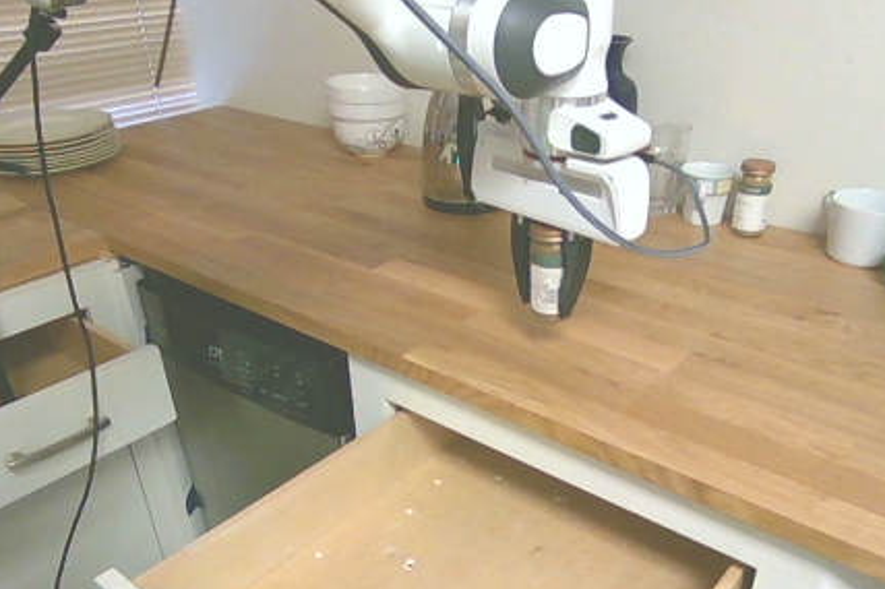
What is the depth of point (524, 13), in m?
0.600
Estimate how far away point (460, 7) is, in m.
0.621
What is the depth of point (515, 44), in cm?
60.6
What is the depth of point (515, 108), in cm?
73.3
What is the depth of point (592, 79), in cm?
70.3
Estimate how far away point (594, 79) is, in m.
0.705
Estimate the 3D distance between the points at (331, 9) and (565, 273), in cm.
32.4
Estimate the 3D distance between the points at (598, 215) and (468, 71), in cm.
18.2
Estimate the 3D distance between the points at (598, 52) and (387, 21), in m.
0.182
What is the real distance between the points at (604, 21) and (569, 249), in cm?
20.3
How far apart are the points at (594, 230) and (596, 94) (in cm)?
11.9
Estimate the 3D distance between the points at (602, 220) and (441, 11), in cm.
22.7
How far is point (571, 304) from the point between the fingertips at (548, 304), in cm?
3.1
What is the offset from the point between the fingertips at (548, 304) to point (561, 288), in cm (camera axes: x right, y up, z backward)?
0.9, 1.3, 3.7
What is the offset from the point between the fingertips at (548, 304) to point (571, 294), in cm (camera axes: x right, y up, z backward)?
1.9, 0.7, 3.5
